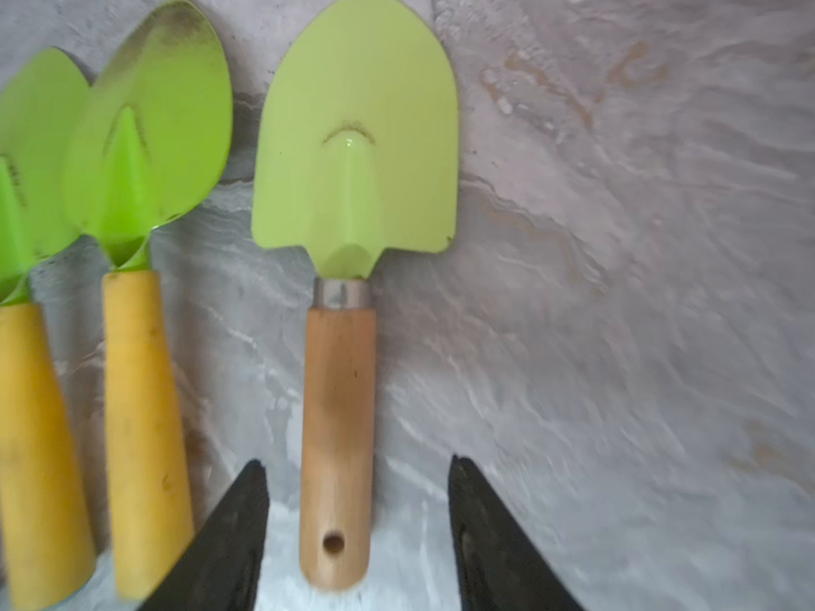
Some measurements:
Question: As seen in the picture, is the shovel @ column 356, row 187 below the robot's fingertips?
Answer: No.

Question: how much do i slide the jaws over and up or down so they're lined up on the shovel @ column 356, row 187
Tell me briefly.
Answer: Adjust 0.003 m to the left and 0.051 m up.

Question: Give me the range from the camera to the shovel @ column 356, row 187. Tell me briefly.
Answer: 0.125 m or so.

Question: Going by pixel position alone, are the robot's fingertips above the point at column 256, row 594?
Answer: Yes.

